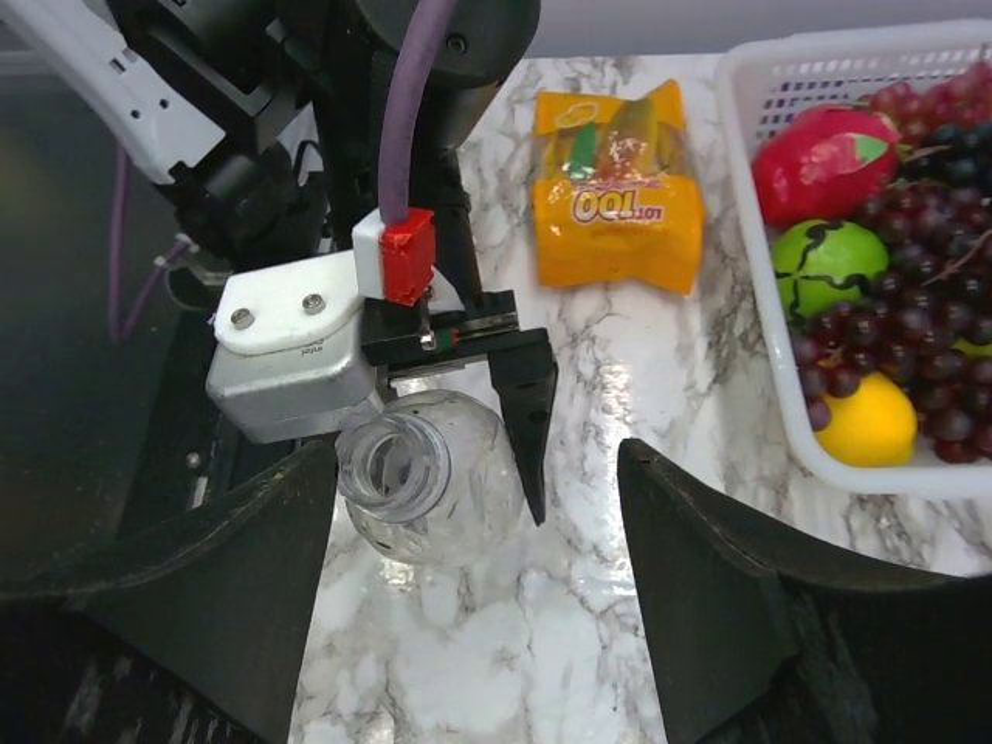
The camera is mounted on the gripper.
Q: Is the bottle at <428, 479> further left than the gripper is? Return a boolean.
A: True
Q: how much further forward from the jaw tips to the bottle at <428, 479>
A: 16 millimeters.
